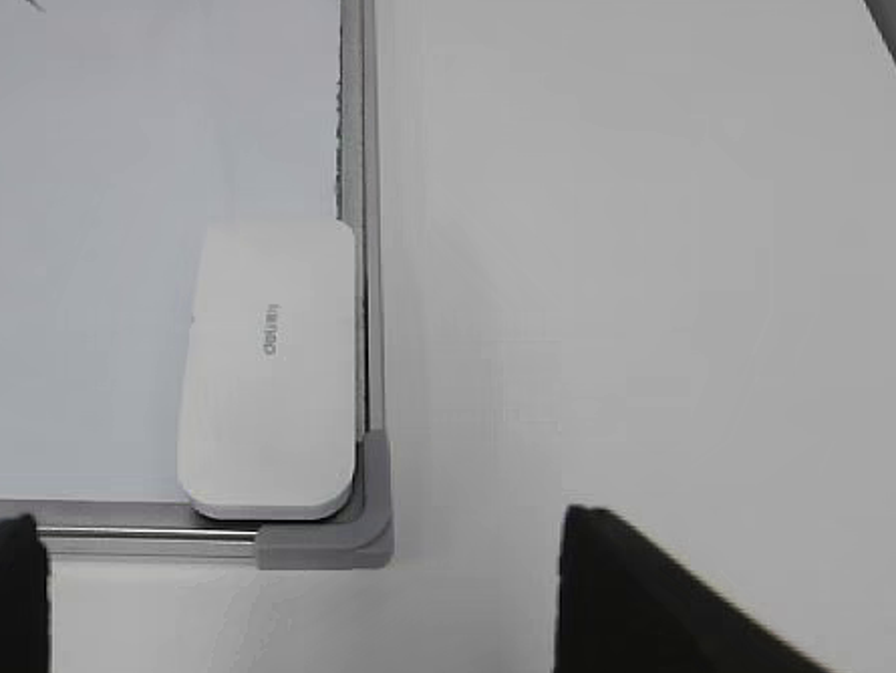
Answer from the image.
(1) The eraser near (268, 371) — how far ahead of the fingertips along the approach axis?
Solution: Roughly 9.6 inches.
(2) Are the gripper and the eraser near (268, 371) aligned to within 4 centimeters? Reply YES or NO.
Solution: NO.
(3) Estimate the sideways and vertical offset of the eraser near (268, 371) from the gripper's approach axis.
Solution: 0.3 inches left, 3.3 inches down.
